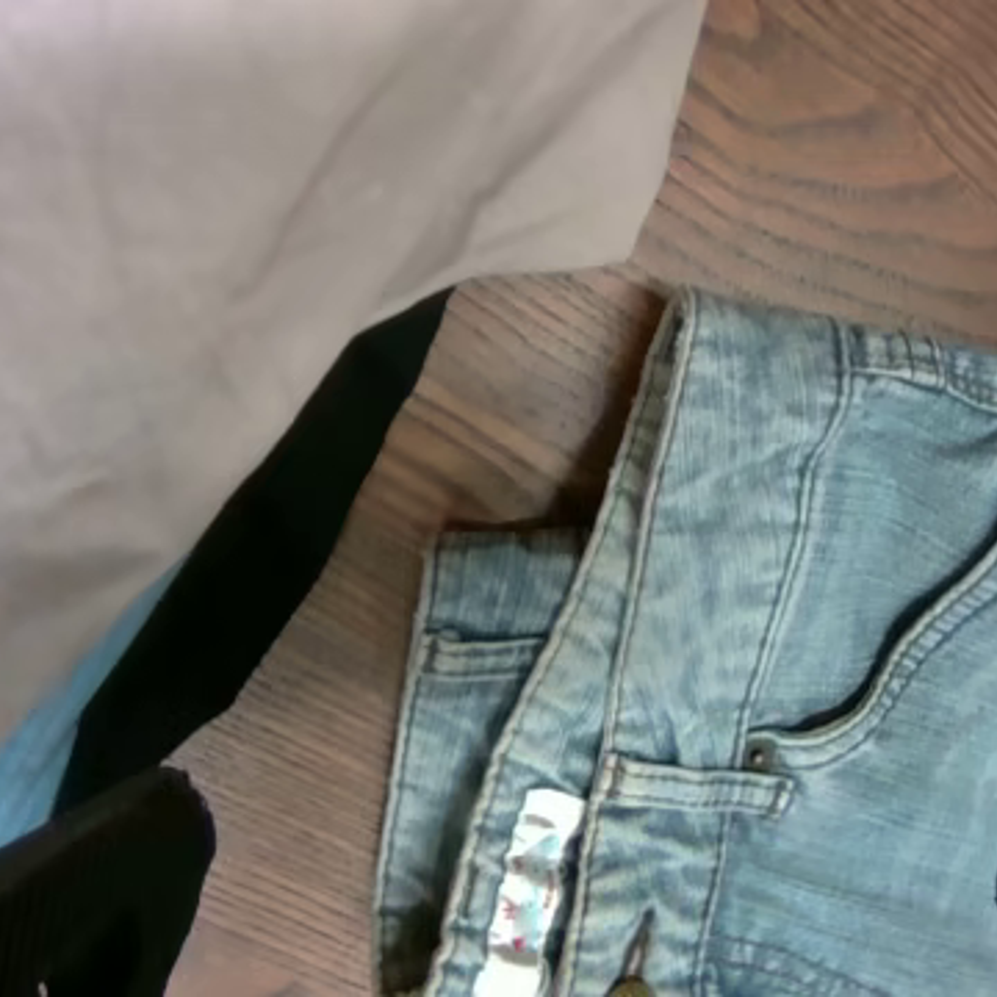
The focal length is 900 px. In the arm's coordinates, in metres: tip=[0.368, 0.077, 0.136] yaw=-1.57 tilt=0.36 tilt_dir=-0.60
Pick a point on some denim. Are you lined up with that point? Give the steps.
Denim: at (926, 594)
Where the gripper would land: (490, 553)
Gap right in the picture ≈ 0.108 m
Gap up in the picture ≈ -0.010 m
Picture right, in the arm's axes = (cos(yaw), sin(yaw)) = (cos(-1.57), sin(-1.57)) = (0.001, -1.000)
Picture up, in the arm's axes = (-sin(yaw), cos(yaw)) = (1.000, 0.001)
Move = gap right × picture right + gap up × picture up = 0.108 × (0.001, -1.000) + (-0.010) × (1.000, 0.001) = (-0.010, -0.108) m
New position = tip + move = (0.368, 0.077) + (-0.010, -0.108) = (0.358, -0.031) m
Length of the move = √((-0.010)² + (-0.108)²) = 0.108 m
Lined up (within 0.02 m)? 0.108 ≥ 0.02, so no
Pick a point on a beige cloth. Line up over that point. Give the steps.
Beige cloth: at (84, 209)
Where the gripper would land: (490, 553)
Gap right in the picture ≈ -0.078 m
Gap up in the picture ≈ 0.075 m
Picture right, in the arm's axes = (cos(yaw), sin(yaw)) = (cos(-1.57), sin(-1.57)) = (0.001, -1.000)
Picture up, in the arm's axes = (-sin(yaw), cos(yaw)) = (1.000, 0.001)
Move = gap right × picture right + gap up × picture up = -0.078 × (0.001, -1.000) + 0.075 × (1.000, 0.001) = (0.075, 0.078) m
New position = tip + move = (0.368, 0.077) + (0.075, 0.078) = (0.443, 0.155) m
Length of the move = √(0.075² + 0.078²) = 0.108 m
Lined up before the move (within 0.02 m)? 0.108 ≥ 0.02, so no
